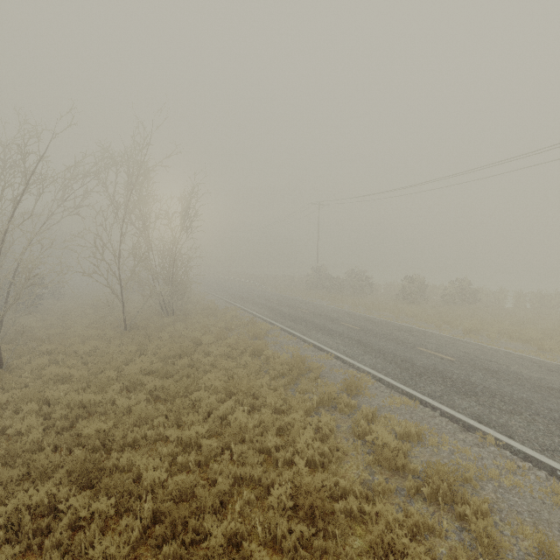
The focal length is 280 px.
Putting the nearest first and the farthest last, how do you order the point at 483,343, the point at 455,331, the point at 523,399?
the point at 523,399 → the point at 483,343 → the point at 455,331

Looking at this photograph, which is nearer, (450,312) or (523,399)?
(523,399)

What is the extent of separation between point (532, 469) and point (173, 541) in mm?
7281

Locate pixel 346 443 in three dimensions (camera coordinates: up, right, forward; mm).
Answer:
(-4064, 1645, 6973)

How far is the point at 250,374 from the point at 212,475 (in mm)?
5301

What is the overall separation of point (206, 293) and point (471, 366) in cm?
3170

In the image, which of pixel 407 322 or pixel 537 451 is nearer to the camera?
pixel 537 451

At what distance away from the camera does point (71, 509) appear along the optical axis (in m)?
5.03

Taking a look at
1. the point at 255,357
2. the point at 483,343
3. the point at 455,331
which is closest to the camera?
the point at 255,357

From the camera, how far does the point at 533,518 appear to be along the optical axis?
4883mm

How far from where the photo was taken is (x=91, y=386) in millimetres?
10102

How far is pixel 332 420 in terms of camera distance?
774 centimetres

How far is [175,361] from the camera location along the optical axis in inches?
476

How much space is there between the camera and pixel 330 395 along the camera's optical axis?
8.59 m

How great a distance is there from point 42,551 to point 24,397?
5863 millimetres

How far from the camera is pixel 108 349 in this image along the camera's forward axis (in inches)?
546

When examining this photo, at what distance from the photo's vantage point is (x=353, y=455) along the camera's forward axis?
258 inches

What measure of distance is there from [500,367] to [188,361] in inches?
487

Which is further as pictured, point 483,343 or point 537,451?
point 483,343

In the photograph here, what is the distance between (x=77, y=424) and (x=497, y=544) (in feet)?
29.5
